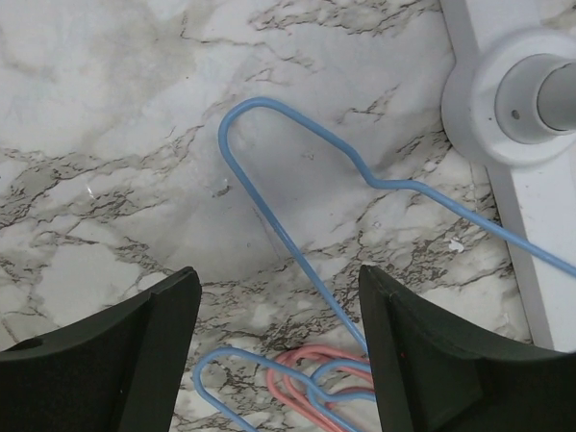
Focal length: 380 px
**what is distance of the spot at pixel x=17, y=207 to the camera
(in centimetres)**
19.1 cm

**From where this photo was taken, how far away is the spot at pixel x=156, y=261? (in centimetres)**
20.0 cm

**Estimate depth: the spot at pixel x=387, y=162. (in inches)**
7.5 in

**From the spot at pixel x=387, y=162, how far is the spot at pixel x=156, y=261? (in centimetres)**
13.0 cm

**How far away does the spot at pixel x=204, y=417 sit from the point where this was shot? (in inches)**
8.9 in

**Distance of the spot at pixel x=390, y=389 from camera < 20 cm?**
yes

